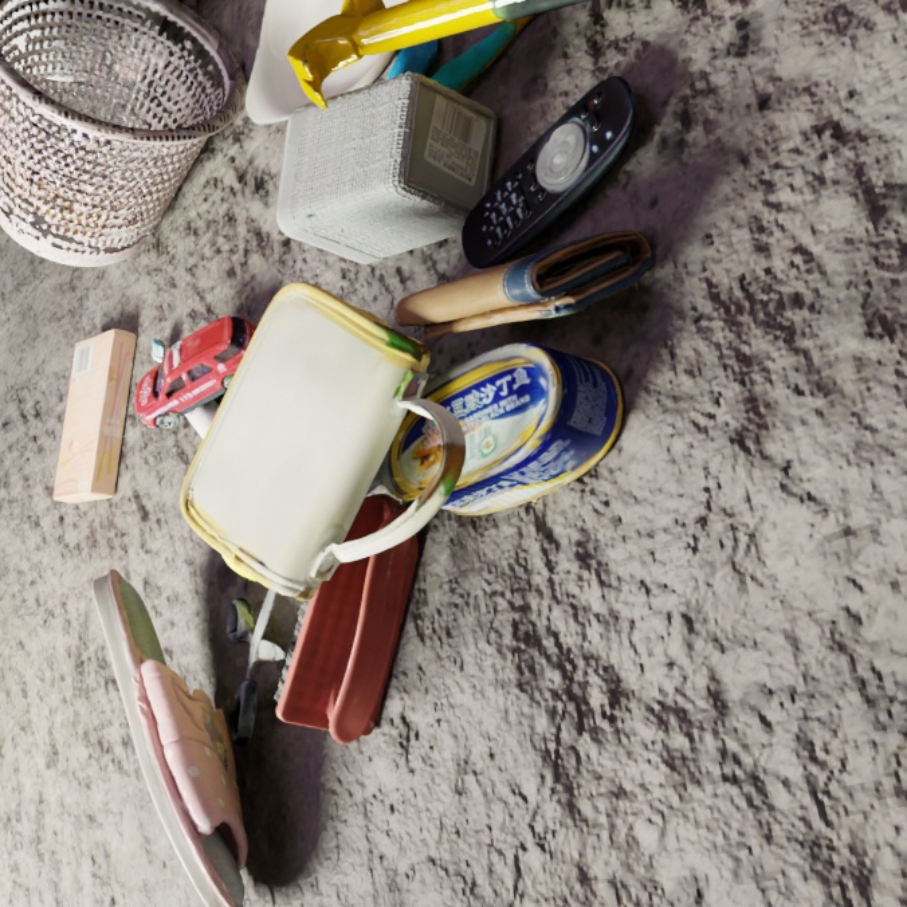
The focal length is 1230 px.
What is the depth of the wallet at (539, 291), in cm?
65.8
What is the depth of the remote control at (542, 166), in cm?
69.7
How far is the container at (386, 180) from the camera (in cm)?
77.9
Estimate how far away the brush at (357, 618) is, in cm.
73.6
